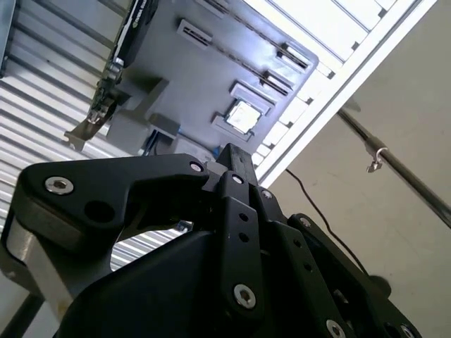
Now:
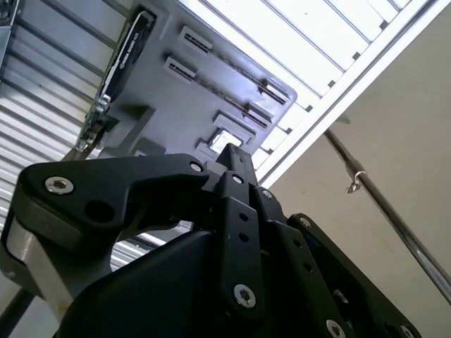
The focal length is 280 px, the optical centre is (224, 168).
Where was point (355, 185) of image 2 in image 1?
[376, 163]
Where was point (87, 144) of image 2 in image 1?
[99, 117]
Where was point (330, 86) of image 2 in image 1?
[353, 49]
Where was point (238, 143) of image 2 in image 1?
[256, 116]
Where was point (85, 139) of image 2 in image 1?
[97, 111]
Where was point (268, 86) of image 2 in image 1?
[288, 49]
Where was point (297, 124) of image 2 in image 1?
[318, 94]
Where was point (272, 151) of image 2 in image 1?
[292, 124]
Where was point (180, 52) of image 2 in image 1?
[194, 15]
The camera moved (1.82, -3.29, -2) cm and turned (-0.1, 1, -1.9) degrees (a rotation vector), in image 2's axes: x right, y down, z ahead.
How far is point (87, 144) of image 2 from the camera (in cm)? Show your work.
Match in image 1: (99, 117)
Lens distortion: small
Without the rotation = (99, 117) rotated by (0.1, -1, 1.9) degrees = (95, 112)
Parallax in y = 112 - 144 = -32 px
Pixels from centre = 112 - 168 = -56 px
Depth = (focal length · move down - pixels from centre · move ahead) / parallax = (280 · (-3.29) - (-56) · (-2)) / (-32) = (-921.2 - 112) / (-32) = -1033.2 / (-32) = 32.3 cm
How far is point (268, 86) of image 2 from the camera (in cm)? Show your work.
Match in image 1: (288, 49)
Lens distortion: small
Without the rotation = (288, 49) rotated by (0.1, -1, 1.9) degrees = (287, 51)
Parallax in y = 51 - 86 = -35 px
Pixels from centre = 51 - 168 = -117 px
Depth = (focal length · move down - pixels from centre · move ahead) / parallax = (280 · (-3.29) - (-117) · (-2)) / (-35) = (-921.2 - 234) / (-35) = -1155.2 / (-35) = 33.0 cm
